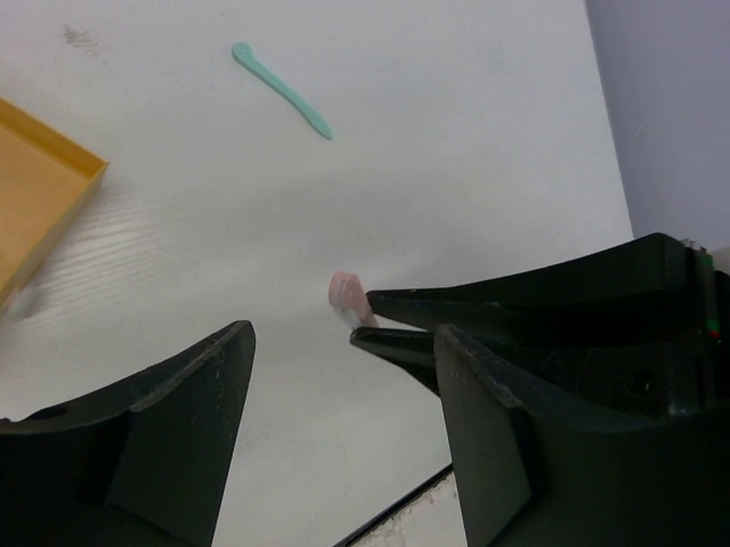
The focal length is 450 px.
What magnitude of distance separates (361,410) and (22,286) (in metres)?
0.272

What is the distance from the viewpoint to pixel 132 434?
0.072 meters

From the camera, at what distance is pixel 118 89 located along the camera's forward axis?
1.012 ft

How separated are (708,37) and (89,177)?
704mm

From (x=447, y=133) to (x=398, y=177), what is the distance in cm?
8.2

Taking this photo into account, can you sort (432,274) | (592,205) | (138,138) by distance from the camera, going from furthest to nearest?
1. (592,205)
2. (432,274)
3. (138,138)

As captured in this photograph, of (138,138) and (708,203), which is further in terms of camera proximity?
(708,203)

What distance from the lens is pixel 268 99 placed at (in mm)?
364

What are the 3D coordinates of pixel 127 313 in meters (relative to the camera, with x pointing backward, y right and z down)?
(-0.309, -0.163, 0.023)

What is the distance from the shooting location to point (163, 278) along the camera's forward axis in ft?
1.054

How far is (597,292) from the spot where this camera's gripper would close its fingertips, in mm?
88

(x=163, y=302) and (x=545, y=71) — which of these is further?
(x=545, y=71)

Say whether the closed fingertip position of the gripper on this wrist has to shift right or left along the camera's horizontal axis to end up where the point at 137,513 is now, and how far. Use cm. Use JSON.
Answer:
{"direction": "left", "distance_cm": 3.2}

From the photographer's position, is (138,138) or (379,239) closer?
(138,138)

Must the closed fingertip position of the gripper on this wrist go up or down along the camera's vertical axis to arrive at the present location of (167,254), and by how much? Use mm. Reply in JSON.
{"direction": "up", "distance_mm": 36}

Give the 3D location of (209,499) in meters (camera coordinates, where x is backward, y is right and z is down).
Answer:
(-0.108, -0.037, 0.054)

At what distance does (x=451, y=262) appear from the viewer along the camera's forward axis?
458 millimetres

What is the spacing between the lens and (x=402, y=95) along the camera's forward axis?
0.432 m

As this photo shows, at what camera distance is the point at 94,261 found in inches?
11.78

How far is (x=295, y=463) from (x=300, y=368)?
7.8 cm

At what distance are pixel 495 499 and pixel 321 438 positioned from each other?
1.037 feet

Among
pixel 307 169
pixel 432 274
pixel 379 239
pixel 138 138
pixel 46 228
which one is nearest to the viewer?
pixel 46 228

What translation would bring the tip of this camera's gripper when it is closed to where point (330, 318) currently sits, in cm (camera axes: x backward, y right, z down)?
(-23.9, -2.1, 1.6)

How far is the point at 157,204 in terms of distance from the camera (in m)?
0.320

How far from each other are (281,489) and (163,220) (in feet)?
0.760

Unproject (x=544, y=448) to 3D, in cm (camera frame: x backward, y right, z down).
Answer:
(-6.3, 2.6, 2.4)

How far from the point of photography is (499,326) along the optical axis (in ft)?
0.595
